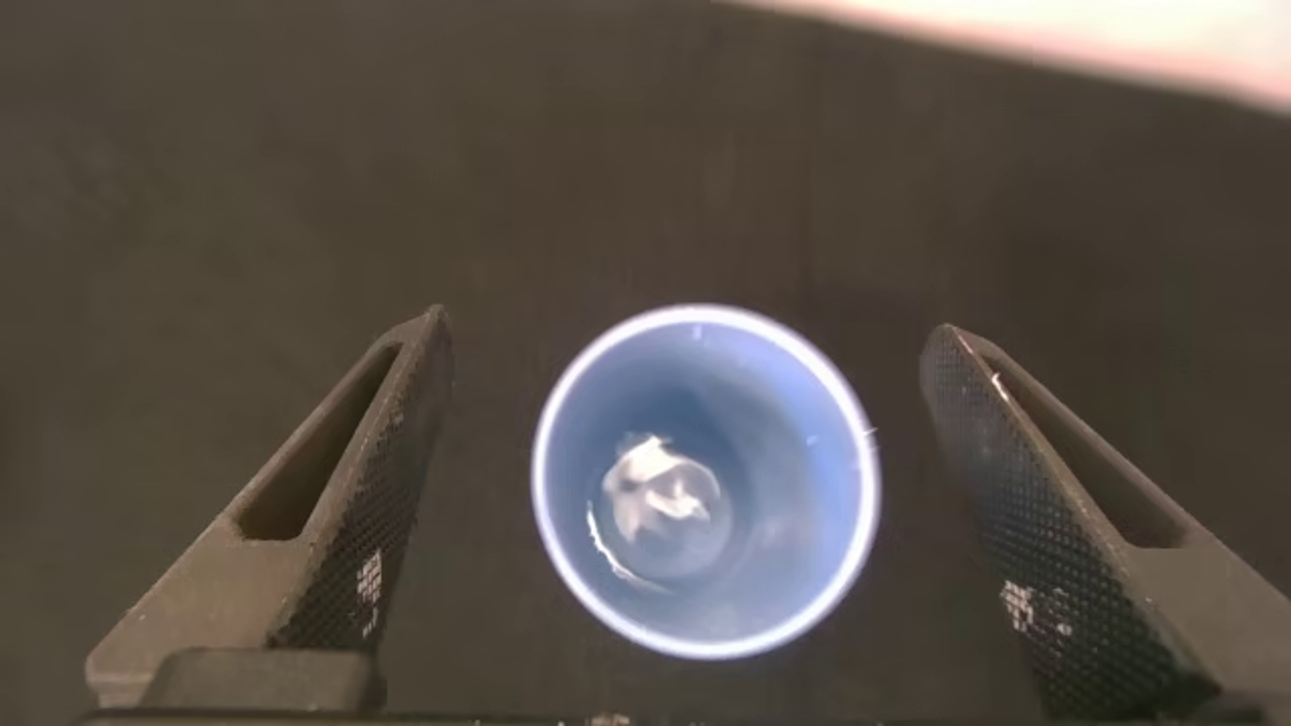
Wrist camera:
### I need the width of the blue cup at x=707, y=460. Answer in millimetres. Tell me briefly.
The physical width of the blue cup at x=707, y=460 comes out to 79 mm.

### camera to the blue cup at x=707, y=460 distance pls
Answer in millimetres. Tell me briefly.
The camera sees the blue cup at x=707, y=460 at a depth of 243 mm.

